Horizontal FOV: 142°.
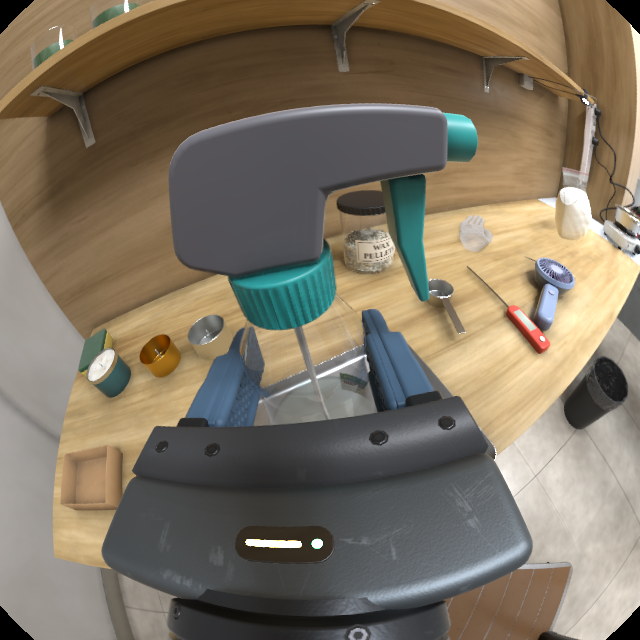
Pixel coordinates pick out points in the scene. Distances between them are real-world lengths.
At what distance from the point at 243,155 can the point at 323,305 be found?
51 mm

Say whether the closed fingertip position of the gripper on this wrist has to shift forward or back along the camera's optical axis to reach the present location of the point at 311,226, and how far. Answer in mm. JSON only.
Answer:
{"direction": "back", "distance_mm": 89}

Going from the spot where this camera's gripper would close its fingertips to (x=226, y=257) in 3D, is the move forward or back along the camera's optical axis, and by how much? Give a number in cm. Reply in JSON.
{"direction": "back", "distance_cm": 8.6}

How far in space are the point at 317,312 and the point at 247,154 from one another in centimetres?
5.1

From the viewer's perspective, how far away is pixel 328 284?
8.0 cm

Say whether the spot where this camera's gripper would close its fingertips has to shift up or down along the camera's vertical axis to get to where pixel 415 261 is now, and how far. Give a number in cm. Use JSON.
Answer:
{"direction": "up", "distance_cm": 3.1}

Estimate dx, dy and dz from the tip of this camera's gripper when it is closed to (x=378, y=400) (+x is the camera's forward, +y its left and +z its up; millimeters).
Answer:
(-42, -32, -25)

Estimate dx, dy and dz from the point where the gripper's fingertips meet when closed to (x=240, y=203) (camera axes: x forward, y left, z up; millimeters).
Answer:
(-96, 14, 40)

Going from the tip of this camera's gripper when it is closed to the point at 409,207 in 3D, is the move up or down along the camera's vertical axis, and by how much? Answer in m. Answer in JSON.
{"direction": "up", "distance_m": 0.044}

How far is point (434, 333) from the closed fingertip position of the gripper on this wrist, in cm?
23.5

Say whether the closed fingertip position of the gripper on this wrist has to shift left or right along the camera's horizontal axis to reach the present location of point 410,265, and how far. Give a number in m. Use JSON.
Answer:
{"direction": "right", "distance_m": 0.036}

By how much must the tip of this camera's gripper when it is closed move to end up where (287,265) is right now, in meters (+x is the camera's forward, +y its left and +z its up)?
(-0.081, 0.004, 0.027)

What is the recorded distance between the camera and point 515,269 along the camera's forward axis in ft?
1.314

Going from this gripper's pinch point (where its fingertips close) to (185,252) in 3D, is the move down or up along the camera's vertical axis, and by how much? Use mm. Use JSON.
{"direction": "up", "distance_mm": 30}

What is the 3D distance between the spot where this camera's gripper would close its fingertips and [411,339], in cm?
21.3

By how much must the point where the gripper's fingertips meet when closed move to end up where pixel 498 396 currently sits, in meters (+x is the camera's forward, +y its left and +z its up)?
(0.089, -0.213, -0.078)

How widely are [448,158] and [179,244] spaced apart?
0.080 m

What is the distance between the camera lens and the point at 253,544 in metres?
0.034

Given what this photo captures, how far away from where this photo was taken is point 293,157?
0.051 m

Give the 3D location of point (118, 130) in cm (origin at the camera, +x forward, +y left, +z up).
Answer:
(26.0, 34.6, 32.5)
